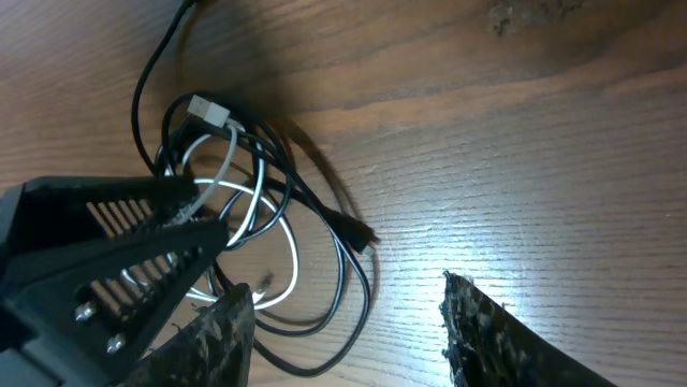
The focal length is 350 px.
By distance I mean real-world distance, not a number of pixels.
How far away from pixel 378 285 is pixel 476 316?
14.8 cm

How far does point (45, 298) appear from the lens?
0.412ft

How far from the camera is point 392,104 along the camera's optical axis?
0.637ft

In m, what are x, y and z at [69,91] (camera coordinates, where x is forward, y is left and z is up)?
(0.332, 0.261, 0.096)

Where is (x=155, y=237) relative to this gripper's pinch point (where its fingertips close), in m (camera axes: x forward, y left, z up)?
(0.060, 0.083, 0.015)

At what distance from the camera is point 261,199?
25.2cm

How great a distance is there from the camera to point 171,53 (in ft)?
0.852

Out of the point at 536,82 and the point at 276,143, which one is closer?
the point at 536,82

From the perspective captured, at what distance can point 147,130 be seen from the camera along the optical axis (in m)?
0.294

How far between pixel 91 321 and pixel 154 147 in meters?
0.187

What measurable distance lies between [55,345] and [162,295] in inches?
1.65

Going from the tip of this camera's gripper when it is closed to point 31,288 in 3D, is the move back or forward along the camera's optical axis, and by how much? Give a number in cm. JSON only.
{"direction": "forward", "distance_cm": 2.7}

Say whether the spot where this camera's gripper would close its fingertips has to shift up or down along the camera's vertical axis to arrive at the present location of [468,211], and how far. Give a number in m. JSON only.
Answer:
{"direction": "up", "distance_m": 0.024}

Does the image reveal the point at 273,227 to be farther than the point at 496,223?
Yes

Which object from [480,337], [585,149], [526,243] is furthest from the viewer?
[526,243]

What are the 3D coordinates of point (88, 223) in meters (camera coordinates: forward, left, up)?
(0.183, 0.133, -0.016)

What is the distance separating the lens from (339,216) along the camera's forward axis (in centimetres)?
22.8

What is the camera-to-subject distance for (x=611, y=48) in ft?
0.478

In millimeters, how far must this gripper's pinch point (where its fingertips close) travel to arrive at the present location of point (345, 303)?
156

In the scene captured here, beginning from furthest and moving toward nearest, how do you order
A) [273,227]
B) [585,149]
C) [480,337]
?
[273,227] > [585,149] > [480,337]

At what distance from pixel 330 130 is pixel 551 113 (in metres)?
0.118

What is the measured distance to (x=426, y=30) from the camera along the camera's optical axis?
0.579 ft

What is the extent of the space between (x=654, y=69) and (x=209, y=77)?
0.249 meters

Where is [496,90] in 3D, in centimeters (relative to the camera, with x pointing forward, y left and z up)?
(16.9, -7.6, 4.9)

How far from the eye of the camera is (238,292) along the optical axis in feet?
0.316

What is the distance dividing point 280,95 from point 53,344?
0.168 metres

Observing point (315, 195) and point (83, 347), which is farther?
point (315, 195)
